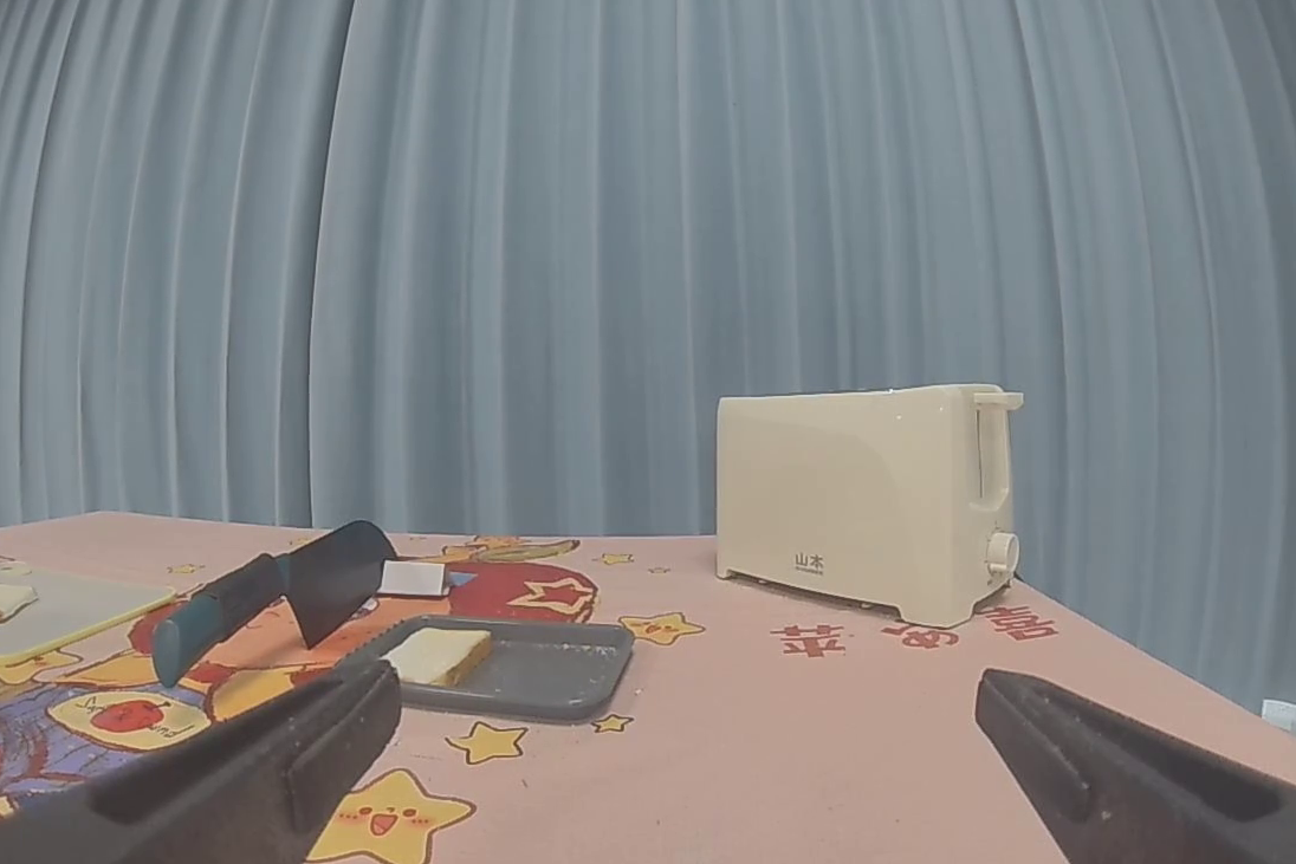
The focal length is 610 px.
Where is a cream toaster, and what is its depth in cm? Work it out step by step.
Position in the image: (855, 498)
Edge pixels: (866, 602), (870, 391)
Span in pixels = sqrt((870 - 866)^2 + (602 - 391)^2) = 211 px
Physical span: about 14.9 cm
Depth = focal length * physical span / span in pixels = 610 * 14.9 / 211 = 43.1 cm
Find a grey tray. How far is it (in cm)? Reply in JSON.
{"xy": [540, 674], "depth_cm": 31.9}
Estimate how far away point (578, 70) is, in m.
1.26
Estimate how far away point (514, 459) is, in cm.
121.5
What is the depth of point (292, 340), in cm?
122.2
